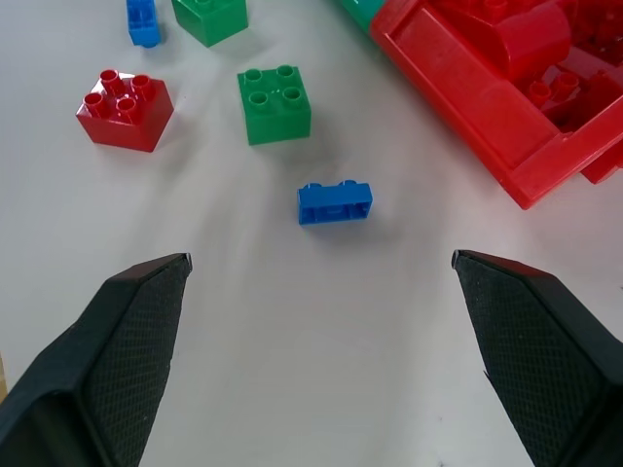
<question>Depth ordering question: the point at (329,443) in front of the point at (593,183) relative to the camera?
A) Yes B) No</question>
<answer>A</answer>
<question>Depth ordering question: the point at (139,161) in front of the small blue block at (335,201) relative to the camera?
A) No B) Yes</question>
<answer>A</answer>
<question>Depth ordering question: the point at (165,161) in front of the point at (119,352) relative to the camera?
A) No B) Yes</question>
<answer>A</answer>
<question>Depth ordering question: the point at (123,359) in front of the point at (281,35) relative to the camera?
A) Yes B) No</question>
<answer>A</answer>
